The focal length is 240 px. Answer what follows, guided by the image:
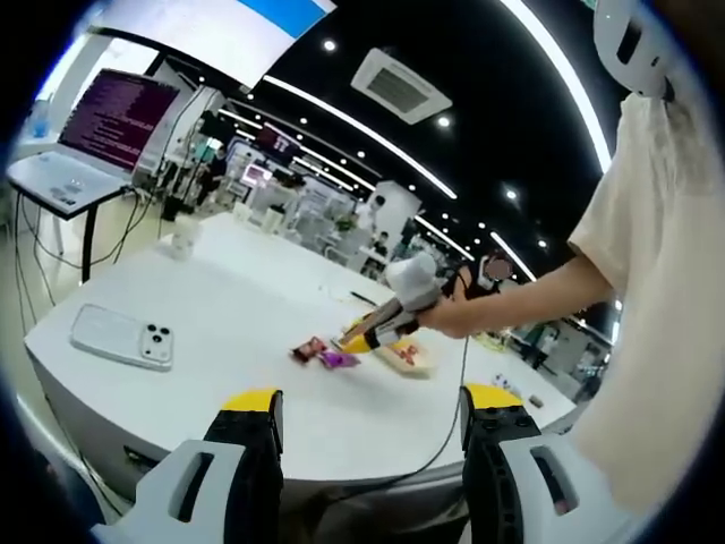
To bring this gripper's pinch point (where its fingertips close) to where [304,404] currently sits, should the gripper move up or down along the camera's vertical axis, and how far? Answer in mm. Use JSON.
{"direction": "down", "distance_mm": 121}

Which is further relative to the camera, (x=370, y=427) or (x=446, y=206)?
(x=446, y=206)

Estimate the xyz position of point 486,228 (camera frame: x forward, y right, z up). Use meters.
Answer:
(4.839, 2.675, 1.090)

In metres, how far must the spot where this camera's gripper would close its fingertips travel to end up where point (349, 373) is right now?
0.320

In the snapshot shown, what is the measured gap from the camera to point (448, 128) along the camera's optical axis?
9.116ft

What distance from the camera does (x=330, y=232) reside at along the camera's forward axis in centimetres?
314.3

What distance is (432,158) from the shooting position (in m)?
3.858

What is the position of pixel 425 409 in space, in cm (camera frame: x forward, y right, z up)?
(41.4, 11.5, -26.2)

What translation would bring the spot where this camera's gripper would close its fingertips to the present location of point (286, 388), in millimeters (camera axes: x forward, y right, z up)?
(171, -110, -104)

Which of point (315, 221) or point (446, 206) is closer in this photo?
point (315, 221)

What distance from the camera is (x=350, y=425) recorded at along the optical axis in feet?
0.945

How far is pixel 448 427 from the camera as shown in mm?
379

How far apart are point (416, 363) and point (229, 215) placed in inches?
41.20

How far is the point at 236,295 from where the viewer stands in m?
0.442

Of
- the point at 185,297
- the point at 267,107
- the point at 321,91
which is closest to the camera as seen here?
the point at 185,297

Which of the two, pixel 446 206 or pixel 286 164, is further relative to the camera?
pixel 446 206

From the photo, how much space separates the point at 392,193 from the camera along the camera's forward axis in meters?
5.267

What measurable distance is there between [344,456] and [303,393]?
0.110 m

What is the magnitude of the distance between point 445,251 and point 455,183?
59.04 inches

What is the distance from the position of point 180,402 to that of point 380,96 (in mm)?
3039

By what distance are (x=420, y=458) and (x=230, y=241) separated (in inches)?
31.00

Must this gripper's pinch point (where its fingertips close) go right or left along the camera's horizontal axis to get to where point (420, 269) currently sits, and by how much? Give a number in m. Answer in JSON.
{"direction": "right", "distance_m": 0.078}

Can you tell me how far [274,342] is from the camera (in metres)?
0.380

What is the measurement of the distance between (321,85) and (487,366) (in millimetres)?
4254

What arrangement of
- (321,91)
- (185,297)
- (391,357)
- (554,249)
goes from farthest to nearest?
(554,249), (321,91), (391,357), (185,297)

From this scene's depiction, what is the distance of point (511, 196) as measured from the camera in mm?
3446

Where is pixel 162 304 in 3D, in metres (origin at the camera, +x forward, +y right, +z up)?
(0.271, -0.318, -0.042)
